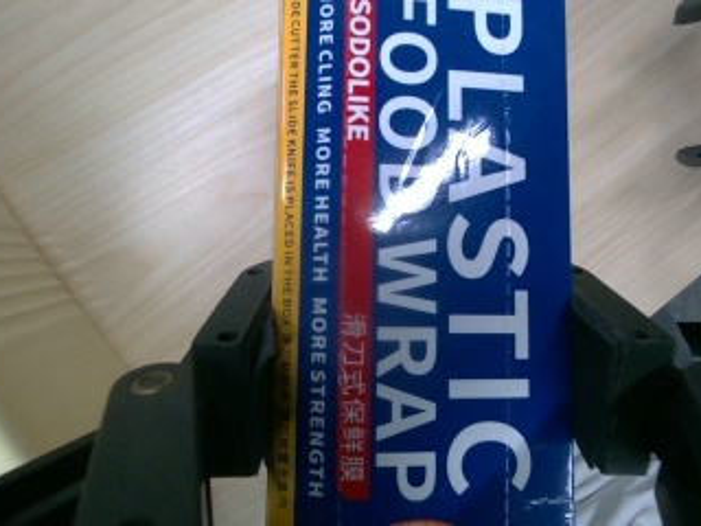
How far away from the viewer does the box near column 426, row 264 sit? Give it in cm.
Its depth is about 8.5 centimetres.
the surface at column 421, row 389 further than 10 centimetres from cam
no
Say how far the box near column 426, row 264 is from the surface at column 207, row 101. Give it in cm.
I'd say 24.5 centimetres.
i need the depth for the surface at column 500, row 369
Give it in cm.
The camera is 8.3 centimetres from the surface at column 500, row 369.
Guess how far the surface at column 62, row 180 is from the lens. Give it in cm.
Around 27.4 centimetres.
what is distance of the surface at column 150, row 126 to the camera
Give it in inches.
Estimated at 11.1 inches.
